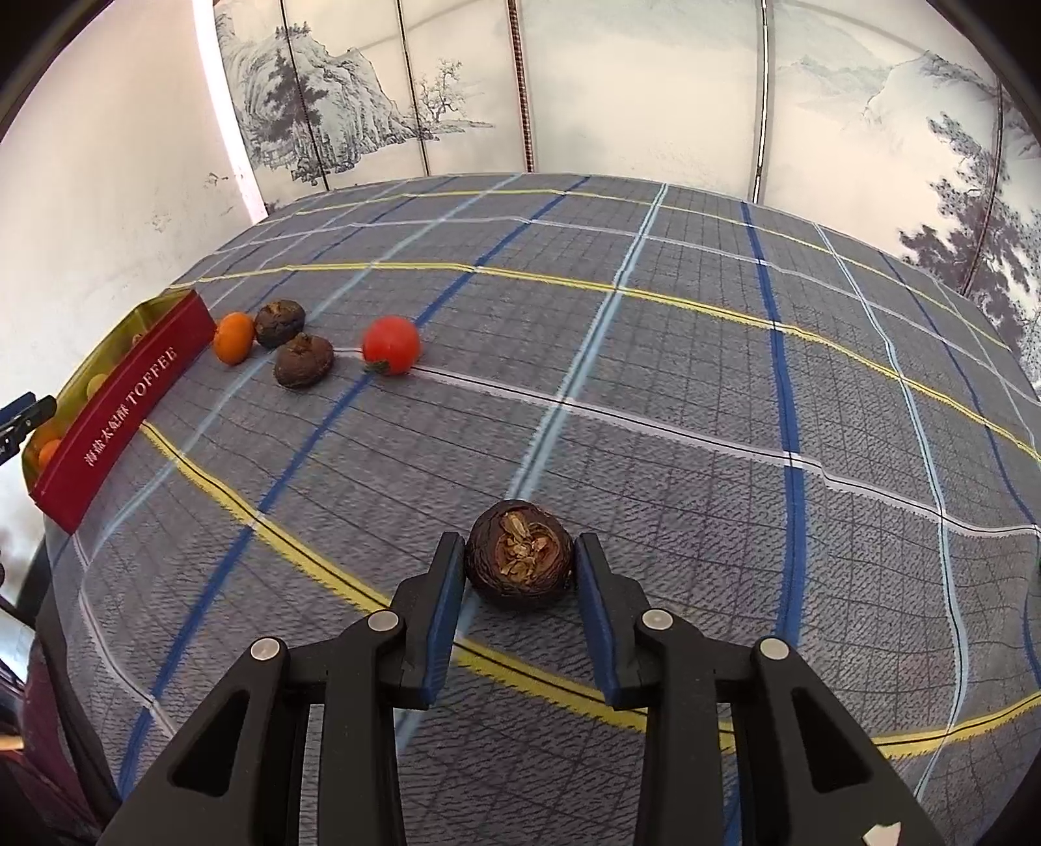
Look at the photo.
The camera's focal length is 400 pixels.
Reading the photo row by row from the bottom, which of the red fruit at (391, 344) or the dark brown fruit at (520, 562) would you reach first?
A) the red fruit
B) the dark brown fruit

B)

If the photo were rotated 90 degrees clockwise, would the red fruit at (391, 344) appear below or above the orange fruit at (234, 338)?
A) below
B) above

A)

Suppose something hits the orange fruit at (234, 338) on the side next to the red fruit at (391, 344). Does the orange fruit at (234, 338) move right or left in the image?
A) left
B) right

A)

